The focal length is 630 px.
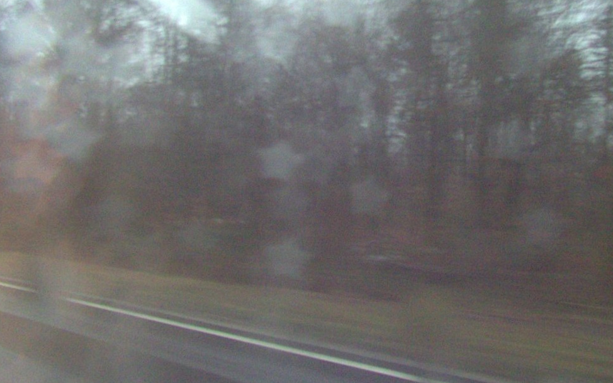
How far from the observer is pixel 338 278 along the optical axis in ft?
42.0

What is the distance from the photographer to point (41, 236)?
924 inches

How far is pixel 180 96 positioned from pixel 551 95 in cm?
1487

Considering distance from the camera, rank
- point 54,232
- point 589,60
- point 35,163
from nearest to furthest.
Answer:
point 589,60 < point 54,232 < point 35,163

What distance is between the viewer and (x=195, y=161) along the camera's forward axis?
23862 mm

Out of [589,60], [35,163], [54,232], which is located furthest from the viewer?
[35,163]

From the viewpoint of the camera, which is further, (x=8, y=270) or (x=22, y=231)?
(x=22, y=231)

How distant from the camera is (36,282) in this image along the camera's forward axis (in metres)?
11.8

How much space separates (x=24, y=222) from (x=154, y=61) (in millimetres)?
8993

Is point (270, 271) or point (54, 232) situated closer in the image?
point (270, 271)

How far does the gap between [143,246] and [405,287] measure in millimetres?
8169

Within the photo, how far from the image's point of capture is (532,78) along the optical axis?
33.4 ft

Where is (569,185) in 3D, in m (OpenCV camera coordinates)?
(5.53, -0.12, 12.99)

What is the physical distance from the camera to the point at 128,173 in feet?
62.2

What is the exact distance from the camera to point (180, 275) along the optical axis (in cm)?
1590

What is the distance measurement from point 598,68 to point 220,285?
8.98 metres

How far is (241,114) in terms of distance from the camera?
80.3 ft

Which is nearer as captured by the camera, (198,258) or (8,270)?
(8,270)

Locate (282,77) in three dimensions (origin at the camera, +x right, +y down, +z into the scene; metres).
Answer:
(-0.87, -4.09, 22.93)

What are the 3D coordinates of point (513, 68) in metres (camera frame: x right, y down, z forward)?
(4.16, -2.40, 12.44)

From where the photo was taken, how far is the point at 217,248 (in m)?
18.1

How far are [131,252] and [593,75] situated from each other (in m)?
12.4

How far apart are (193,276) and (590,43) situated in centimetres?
1021
